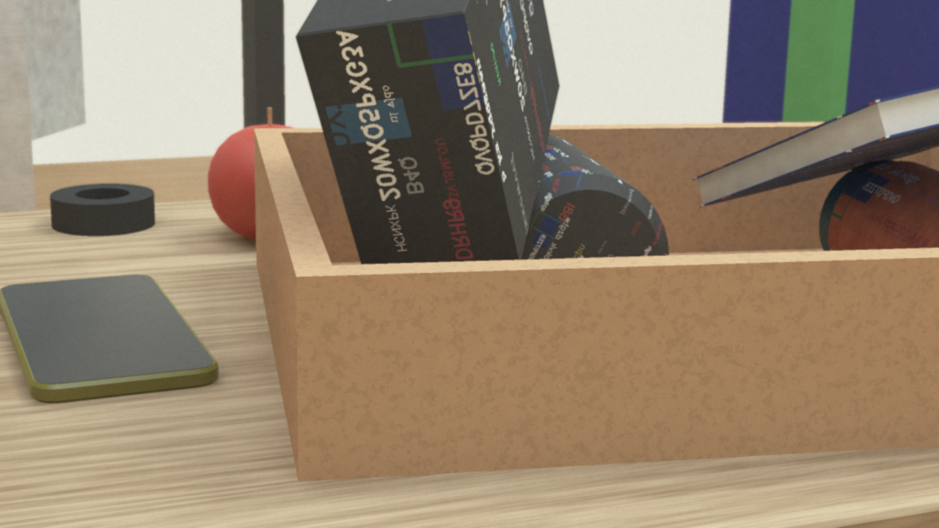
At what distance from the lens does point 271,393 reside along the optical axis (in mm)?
600

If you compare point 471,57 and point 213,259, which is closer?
point 471,57

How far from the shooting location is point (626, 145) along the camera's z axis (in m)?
0.807

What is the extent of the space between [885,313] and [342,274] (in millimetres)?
203

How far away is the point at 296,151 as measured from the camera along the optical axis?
77.3 centimetres

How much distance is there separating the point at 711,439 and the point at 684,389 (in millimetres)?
24

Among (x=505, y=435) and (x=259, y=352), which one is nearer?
(x=505, y=435)

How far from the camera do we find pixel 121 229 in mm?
855

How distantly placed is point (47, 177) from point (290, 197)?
4367 millimetres

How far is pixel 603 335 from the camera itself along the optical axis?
0.521 m

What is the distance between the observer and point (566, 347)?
52.0 cm

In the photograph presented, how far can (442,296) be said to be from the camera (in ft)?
1.661

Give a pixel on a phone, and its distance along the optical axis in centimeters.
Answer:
(102, 339), 63.9 centimeters

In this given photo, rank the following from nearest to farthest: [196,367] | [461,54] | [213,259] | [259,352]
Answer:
[461,54] < [196,367] < [259,352] < [213,259]

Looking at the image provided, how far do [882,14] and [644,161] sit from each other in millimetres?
2966

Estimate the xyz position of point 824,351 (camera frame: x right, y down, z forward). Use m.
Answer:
(0.132, 0.032, 0.540)

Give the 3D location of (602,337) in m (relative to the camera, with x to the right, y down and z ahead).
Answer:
(0.048, 0.026, 0.522)

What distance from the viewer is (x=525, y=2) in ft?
2.117
